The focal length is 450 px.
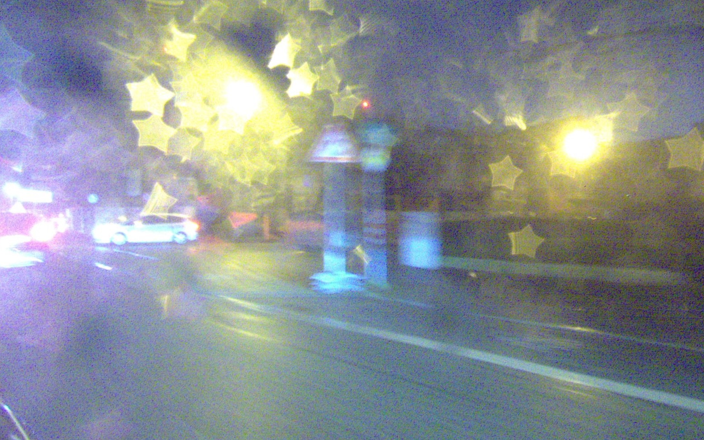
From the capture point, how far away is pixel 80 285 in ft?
32.4

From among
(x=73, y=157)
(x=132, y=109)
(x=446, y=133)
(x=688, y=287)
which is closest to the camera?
(x=688, y=287)

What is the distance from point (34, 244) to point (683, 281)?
14692mm

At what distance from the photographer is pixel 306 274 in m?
10.7

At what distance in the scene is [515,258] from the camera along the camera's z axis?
1084cm

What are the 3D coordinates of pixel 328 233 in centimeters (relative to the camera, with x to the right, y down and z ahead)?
(-84, 46, 1657)

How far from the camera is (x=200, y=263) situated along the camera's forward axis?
45.2 feet

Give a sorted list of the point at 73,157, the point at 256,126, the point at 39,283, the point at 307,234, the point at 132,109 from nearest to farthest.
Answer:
the point at 39,283
the point at 307,234
the point at 73,157
the point at 132,109
the point at 256,126

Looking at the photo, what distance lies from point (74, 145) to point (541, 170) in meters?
47.6

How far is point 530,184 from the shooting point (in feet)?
182

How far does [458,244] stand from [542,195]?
1819 inches

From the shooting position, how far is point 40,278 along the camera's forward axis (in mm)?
11300

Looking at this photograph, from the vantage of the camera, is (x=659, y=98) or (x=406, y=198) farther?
(x=406, y=198)

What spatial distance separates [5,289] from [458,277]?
9.55 m

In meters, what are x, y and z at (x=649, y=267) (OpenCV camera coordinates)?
(5.91, 0.92, 8.64)

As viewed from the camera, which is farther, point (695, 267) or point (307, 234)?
point (307, 234)

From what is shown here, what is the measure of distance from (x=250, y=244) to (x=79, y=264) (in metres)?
14.8

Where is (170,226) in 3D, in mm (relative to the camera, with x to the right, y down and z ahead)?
(-9444, 311, 24014)

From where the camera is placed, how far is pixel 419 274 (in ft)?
38.5

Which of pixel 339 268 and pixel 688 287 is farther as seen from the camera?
pixel 339 268

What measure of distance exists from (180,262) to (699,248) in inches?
528

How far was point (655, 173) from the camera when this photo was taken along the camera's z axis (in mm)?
12043

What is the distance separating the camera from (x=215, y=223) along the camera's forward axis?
37971mm
